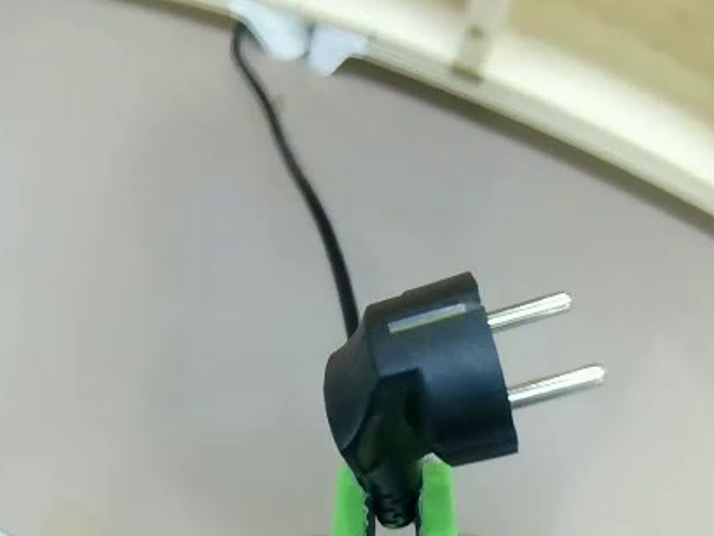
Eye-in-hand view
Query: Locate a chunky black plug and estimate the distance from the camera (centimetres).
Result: x=425, y=379, 11.4 cm
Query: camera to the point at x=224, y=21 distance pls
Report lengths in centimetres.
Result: 45.5 cm
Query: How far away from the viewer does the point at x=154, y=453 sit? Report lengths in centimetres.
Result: 38.7 cm
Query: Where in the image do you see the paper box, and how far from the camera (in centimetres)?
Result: I can't see the paper box here.
